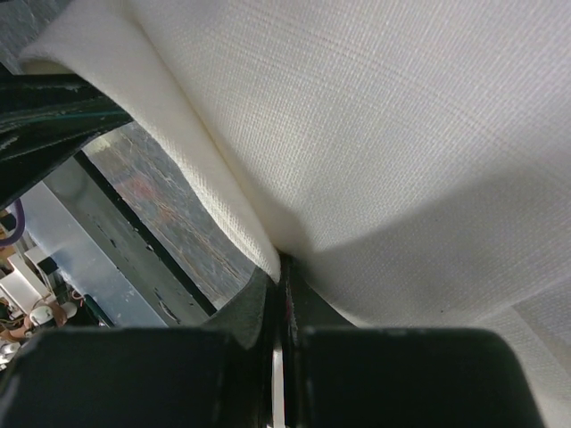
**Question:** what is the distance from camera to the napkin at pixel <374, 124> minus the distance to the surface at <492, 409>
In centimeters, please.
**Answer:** 5.4 centimetres

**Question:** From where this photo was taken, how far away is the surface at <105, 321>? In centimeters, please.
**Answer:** 59.4 centimetres

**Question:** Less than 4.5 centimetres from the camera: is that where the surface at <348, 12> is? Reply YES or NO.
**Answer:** NO

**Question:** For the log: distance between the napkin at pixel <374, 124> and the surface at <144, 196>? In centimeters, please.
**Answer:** 17.3 centimetres

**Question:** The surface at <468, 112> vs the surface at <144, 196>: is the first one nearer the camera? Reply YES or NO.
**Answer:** YES

